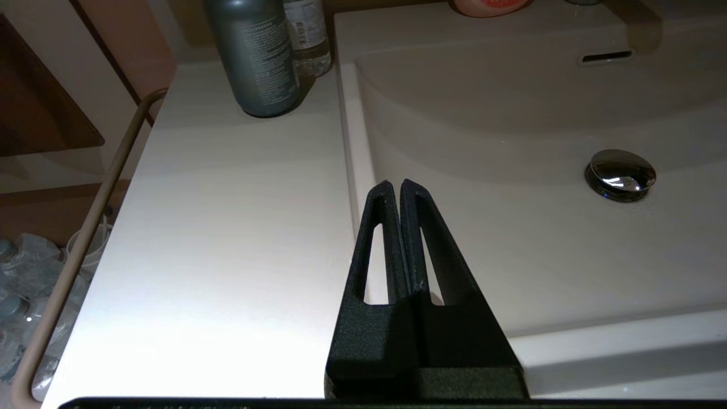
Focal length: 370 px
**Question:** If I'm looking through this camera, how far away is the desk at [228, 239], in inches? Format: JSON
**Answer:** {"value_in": 12.9}

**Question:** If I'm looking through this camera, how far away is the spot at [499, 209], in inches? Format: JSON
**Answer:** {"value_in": 16.1}

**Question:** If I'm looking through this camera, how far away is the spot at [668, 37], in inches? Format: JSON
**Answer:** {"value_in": 16.6}

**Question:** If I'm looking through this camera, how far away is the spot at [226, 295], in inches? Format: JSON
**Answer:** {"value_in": 11.6}

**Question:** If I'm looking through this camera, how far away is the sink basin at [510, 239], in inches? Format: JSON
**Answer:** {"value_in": 15.0}

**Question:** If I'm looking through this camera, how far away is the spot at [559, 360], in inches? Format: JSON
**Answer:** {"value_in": 7.9}

